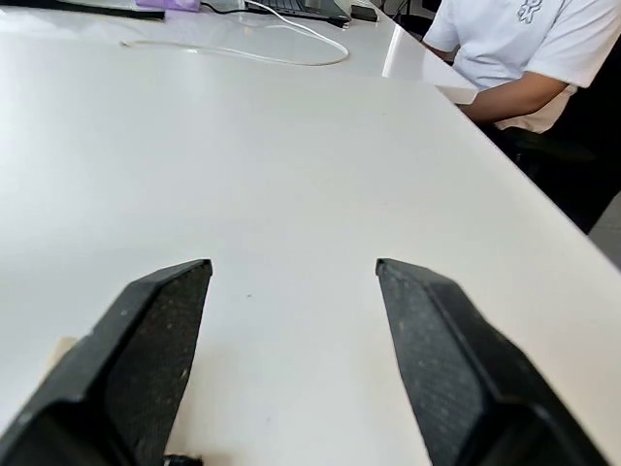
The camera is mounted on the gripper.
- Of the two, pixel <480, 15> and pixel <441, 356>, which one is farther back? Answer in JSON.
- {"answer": "pixel <480, 15>"}
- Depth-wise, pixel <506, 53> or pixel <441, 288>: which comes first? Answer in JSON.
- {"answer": "pixel <441, 288>"}
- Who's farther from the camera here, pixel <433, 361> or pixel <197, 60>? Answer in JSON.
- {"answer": "pixel <197, 60>"}
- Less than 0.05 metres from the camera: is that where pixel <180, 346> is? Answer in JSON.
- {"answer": false}
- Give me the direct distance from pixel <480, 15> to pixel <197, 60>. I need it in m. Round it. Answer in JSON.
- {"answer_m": 0.83}
